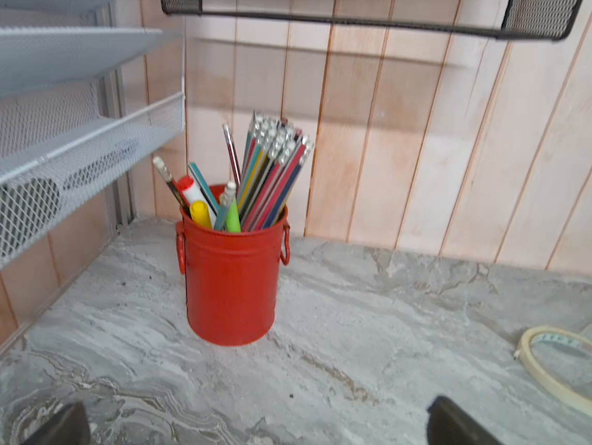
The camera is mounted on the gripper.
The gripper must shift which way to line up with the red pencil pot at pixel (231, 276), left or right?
Left
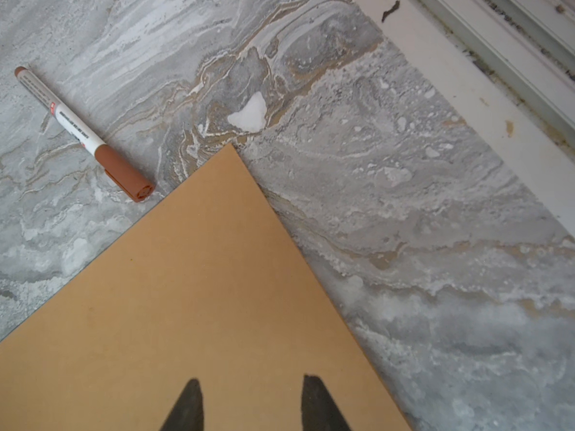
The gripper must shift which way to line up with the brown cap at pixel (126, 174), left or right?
Left
